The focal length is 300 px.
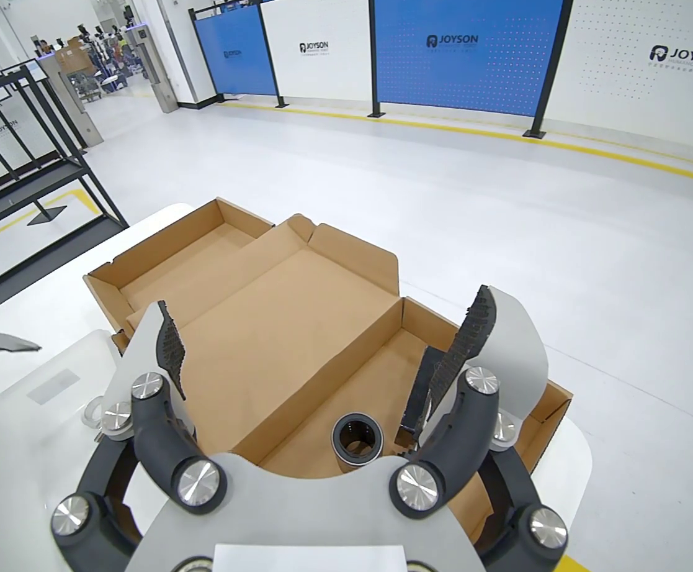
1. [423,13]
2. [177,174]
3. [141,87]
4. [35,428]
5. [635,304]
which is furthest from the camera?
[141,87]

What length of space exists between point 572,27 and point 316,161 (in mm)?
1797

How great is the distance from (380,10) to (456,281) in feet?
7.253

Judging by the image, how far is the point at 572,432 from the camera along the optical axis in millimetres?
355

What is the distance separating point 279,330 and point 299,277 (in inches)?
4.10

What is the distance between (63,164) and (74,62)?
387.0cm

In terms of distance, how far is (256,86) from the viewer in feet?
11.070

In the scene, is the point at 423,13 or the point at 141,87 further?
the point at 141,87

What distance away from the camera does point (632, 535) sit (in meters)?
0.708

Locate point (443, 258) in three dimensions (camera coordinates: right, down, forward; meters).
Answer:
(0.457, -0.115, 1.490)

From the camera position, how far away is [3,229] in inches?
96.05

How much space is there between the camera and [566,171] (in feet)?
6.205

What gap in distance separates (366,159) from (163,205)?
1616mm

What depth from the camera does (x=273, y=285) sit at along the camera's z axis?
462 millimetres

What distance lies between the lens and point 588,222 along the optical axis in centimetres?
157.2

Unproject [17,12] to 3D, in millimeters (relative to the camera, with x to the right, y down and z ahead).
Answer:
(-3969, -3372, 2904)

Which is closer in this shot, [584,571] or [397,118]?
[584,571]

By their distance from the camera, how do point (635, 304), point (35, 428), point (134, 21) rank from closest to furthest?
point (35, 428), point (635, 304), point (134, 21)

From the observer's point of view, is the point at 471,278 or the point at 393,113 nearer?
the point at 471,278

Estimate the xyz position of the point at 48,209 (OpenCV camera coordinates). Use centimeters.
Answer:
(-285.9, -72.6, 257.1)

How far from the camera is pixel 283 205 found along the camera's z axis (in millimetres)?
2005

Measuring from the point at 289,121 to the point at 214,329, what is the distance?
325.4 cm

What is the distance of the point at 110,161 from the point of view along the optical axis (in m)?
3.096
